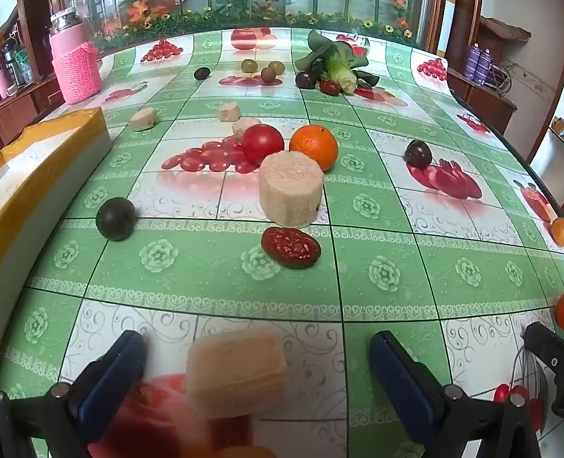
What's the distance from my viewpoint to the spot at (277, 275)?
Looking through the camera, the spot at (277, 275) is about 5.2 inches away.

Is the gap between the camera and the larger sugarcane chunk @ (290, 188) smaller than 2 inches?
No

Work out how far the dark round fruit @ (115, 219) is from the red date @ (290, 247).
Straight-line distance, the dark round fruit @ (115, 219) to the red date @ (290, 247): 3.9 inches.

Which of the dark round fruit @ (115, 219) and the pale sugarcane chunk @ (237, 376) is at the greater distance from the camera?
Of the two, the dark round fruit @ (115, 219) and the pale sugarcane chunk @ (237, 376), the farther is the dark round fruit.

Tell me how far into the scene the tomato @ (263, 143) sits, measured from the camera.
The depth of the tomato @ (263, 143) is 6.9 inches.

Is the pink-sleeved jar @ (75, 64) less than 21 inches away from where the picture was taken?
Yes

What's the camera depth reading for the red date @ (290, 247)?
From the viewpoint of this photo, the red date @ (290, 247) is 5.1 inches away.

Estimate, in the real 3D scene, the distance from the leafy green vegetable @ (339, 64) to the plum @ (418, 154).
The actual distance between the leafy green vegetable @ (339, 64) and the plum @ (418, 154) is close to 7.7 inches.

